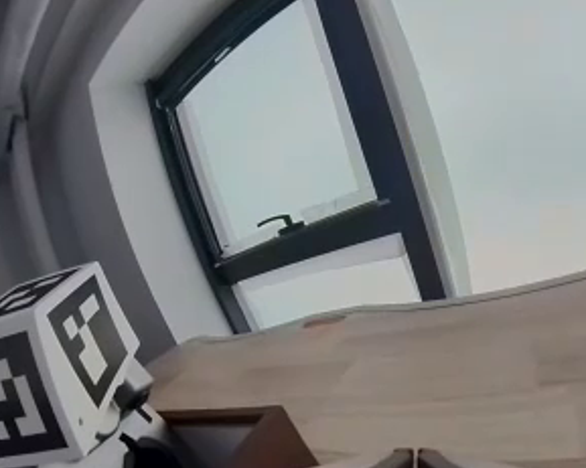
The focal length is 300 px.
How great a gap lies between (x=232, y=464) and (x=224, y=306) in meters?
1.294

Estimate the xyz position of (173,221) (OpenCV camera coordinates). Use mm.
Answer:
(-494, -58, 1349)

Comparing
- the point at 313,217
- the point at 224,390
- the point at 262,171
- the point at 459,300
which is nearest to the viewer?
the point at 459,300

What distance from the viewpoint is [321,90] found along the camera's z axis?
98.0 cm

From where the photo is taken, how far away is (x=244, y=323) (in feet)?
4.613

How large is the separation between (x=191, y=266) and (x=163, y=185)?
352 millimetres

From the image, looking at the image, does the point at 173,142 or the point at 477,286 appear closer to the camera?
the point at 477,286

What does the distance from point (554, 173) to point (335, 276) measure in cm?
76.9

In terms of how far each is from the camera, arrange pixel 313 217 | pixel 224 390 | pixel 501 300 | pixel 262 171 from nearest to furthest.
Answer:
1. pixel 501 300
2. pixel 224 390
3. pixel 313 217
4. pixel 262 171

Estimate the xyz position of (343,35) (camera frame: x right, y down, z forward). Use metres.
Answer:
(0.101, -0.550, 0.810)

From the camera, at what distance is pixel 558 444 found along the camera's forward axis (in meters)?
0.113

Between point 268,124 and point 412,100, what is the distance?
0.516 m

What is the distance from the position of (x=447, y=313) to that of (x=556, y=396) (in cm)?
25.4

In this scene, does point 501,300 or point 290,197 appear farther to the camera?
point 290,197

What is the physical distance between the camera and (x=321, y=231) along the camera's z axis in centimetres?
103.1

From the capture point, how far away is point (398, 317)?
47.6 centimetres

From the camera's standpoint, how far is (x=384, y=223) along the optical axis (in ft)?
2.810

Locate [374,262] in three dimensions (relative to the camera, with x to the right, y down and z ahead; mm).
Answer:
(255, 88, 968)

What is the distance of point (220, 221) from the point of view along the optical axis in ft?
4.587

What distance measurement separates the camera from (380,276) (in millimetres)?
966

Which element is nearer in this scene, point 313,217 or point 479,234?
point 479,234

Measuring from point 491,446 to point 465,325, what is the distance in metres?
0.214

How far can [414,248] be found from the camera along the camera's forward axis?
802 millimetres
